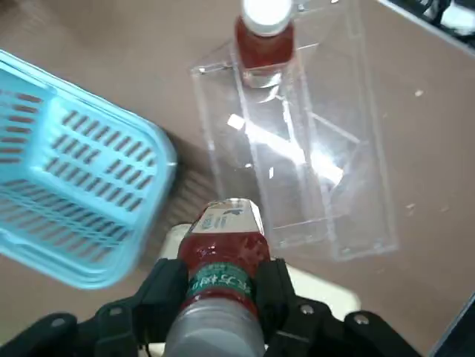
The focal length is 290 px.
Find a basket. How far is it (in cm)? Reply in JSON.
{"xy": [87, 169], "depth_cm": 53.1}
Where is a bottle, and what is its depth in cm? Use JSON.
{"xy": [264, 25], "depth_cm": 23.2}
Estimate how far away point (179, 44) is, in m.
0.50
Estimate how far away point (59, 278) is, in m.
0.37
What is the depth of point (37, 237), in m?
0.40
